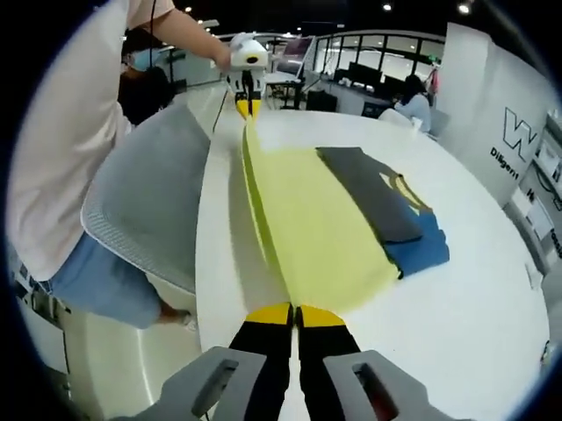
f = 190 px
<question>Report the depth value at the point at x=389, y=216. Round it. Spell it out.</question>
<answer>Thirty centimetres.</answer>
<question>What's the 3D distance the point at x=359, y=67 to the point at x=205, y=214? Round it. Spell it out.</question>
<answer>Three hundred thirteen centimetres.</answer>
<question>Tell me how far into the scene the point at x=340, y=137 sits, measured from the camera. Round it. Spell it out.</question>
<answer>Fifty-three centimetres.</answer>
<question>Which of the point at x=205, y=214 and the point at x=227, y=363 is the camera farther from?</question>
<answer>The point at x=205, y=214.</answer>
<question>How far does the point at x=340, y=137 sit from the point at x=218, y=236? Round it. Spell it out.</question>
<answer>Forty-seven centimetres.</answer>
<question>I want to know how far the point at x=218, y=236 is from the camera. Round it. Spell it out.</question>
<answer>Twenty-five centimetres.</answer>
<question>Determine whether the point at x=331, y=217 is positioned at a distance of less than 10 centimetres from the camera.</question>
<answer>Nope.</answer>
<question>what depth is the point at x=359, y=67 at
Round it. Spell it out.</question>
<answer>One hundred ninety-nine centimetres.</answer>
